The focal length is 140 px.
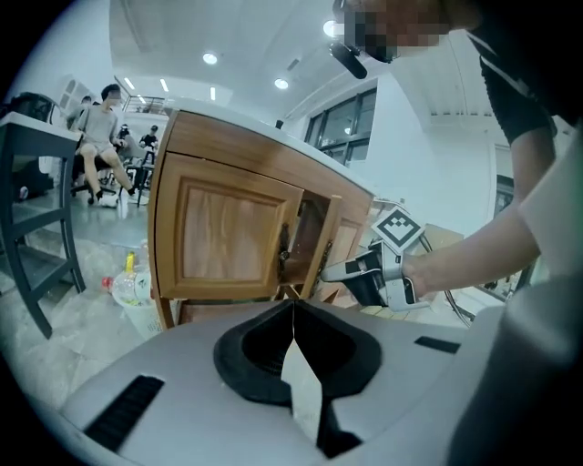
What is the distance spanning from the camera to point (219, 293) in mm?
270

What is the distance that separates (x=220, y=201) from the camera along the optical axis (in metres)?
0.229

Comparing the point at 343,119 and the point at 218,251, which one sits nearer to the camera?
the point at 218,251

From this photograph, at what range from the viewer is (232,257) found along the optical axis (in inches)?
10.49

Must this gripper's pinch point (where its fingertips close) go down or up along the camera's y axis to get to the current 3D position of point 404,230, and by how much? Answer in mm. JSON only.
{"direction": "up", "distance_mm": 55}

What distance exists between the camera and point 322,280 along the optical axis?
0.244 m

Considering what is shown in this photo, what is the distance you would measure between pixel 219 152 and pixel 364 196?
41.7 centimetres

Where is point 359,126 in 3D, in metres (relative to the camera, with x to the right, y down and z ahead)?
(1.922, -3.011, 3.105)

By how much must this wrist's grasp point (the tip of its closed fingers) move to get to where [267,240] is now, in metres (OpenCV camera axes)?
(-0.060, -0.034, 0.184)

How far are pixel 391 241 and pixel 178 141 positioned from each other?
37.2cm

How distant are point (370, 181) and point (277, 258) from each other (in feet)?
9.612

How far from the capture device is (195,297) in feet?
0.792

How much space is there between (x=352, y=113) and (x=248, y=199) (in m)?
5.051

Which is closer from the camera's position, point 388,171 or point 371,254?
point 371,254

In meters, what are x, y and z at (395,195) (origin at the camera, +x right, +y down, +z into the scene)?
(1.842, -0.649, 2.054)

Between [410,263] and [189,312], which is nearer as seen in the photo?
[410,263]

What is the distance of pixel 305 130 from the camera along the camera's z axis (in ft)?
15.838

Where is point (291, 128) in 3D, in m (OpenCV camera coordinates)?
(-0.024, -4.593, 5.282)

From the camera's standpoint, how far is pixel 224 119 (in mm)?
180

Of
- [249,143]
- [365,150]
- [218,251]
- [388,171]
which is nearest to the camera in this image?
[249,143]

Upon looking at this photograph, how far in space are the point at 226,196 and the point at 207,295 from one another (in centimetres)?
21.4

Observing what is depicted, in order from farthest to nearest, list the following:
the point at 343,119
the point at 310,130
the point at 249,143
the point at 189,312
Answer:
1. the point at 310,130
2. the point at 343,119
3. the point at 189,312
4. the point at 249,143

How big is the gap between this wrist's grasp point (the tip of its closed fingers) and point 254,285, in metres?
0.229

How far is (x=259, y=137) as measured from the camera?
219 mm

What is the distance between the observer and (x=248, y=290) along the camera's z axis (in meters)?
0.301

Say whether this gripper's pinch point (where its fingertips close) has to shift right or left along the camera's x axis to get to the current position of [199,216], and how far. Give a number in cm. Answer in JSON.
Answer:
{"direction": "left", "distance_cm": 17.1}

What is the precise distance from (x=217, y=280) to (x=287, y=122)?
22.720ft
